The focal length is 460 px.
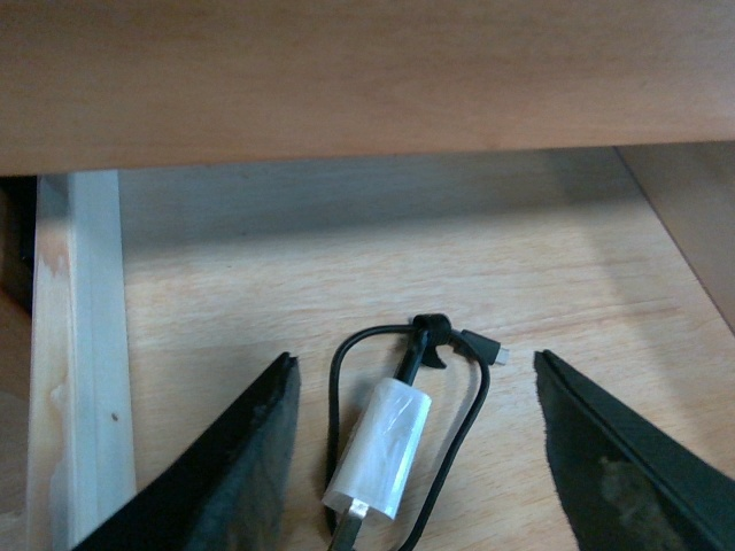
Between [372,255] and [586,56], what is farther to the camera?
[372,255]

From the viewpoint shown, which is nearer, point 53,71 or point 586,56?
point 53,71

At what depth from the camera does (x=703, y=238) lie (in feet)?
0.957

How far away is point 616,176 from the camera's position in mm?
339

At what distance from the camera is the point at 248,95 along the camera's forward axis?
0.340 feet

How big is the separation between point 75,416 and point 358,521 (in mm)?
97

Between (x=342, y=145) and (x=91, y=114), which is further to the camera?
(x=342, y=145)

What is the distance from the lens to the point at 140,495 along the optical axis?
0.204ft

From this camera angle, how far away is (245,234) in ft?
0.803

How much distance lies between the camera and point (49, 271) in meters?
0.139

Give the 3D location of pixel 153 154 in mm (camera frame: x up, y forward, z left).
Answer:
(31, 111, 52)

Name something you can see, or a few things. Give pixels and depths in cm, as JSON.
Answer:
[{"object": "open drawer", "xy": [346, 277], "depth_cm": 25.2}, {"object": "charger", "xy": [379, 449], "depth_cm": 17.3}]

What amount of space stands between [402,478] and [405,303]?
0.103m

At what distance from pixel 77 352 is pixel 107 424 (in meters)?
0.029

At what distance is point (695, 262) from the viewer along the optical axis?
298mm

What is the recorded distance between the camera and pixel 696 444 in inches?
9.57

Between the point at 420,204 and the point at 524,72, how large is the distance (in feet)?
0.557

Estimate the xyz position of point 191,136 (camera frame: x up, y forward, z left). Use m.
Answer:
(0.035, 0.110, 0.042)
